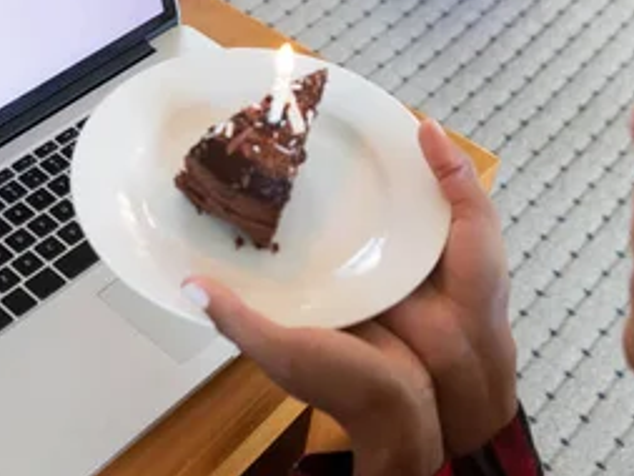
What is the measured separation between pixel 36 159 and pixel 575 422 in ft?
2.58

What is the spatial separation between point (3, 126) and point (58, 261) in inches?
5.5

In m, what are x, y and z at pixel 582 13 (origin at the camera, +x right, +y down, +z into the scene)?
(0.43, -0.37, 1.88)

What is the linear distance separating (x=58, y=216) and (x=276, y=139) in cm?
18

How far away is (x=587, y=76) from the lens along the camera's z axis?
178cm

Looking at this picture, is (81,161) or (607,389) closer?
(81,161)

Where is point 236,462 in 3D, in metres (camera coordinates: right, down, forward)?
(-0.06, 0.16, 0.77)

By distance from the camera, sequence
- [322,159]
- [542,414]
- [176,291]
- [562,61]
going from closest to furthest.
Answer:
[176,291], [322,159], [542,414], [562,61]

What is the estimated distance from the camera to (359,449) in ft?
2.42

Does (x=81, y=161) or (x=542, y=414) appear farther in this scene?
(x=542, y=414)

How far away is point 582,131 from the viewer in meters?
1.70

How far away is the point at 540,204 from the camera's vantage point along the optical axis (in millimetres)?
1591

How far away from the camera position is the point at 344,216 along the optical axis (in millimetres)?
787

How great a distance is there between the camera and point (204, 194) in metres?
0.76

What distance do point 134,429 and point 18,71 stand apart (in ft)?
1.04

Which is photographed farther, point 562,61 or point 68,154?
point 562,61

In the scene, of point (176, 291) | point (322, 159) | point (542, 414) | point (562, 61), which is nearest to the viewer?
point (176, 291)

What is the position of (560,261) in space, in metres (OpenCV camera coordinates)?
(0.32, 0.03, 1.53)

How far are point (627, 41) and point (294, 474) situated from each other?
1.29 meters

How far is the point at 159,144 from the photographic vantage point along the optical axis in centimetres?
80

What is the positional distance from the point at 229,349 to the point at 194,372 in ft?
0.10

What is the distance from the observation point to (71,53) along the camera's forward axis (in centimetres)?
90

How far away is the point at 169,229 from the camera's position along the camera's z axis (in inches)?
29.6
